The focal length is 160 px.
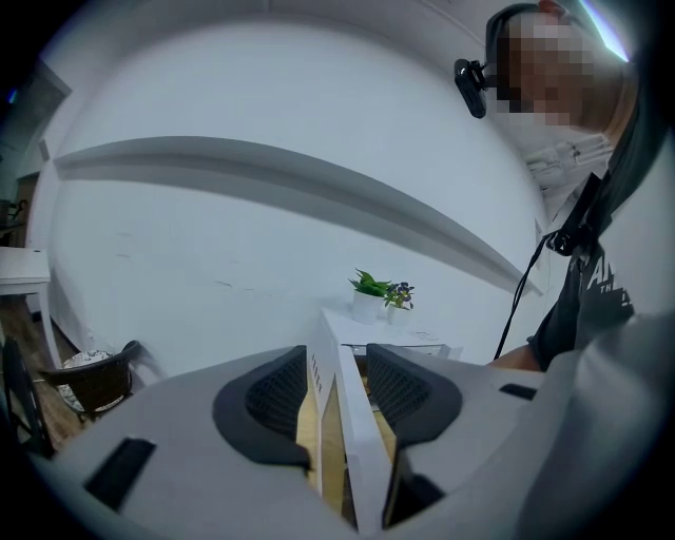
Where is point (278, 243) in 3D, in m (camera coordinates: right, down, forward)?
(-0.230, -0.104, 0.584)

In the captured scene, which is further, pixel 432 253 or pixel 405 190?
pixel 432 253

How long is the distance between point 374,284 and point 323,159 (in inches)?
17.08

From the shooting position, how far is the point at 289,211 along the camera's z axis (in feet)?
1.918

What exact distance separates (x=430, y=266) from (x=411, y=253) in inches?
5.65

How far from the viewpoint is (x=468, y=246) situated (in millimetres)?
817

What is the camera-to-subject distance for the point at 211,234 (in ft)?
1.699

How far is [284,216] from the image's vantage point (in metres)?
0.582

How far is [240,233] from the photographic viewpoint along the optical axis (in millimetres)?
547

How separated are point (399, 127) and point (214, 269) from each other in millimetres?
952

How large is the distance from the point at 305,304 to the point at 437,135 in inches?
39.86

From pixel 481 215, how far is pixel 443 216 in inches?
12.26

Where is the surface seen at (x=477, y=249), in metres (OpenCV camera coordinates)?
(0.873, -0.131, 0.817)

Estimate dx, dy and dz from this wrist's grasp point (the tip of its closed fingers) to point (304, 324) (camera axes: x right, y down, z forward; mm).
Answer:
(-150, 169, 514)

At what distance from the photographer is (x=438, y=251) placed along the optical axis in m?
0.771

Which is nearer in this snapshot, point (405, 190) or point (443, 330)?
point (405, 190)

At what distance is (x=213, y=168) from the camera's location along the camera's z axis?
49.3cm

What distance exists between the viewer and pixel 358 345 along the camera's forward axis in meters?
0.357

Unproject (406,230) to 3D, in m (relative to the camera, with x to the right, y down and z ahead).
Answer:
(0.322, -0.189, 0.714)

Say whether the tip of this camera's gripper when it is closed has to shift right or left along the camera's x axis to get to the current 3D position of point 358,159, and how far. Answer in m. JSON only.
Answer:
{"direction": "right", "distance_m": 0.056}

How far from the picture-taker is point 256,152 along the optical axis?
0.440 meters

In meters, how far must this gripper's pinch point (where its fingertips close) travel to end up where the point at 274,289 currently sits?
0.545

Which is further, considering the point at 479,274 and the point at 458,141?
the point at 479,274

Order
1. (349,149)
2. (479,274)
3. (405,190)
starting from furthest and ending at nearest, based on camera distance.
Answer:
(479,274), (405,190), (349,149)

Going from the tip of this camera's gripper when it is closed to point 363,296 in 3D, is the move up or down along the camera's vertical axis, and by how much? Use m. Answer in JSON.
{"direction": "down", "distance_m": 0.031}

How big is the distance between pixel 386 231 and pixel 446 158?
48.1 cm

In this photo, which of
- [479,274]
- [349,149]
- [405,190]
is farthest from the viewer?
[479,274]
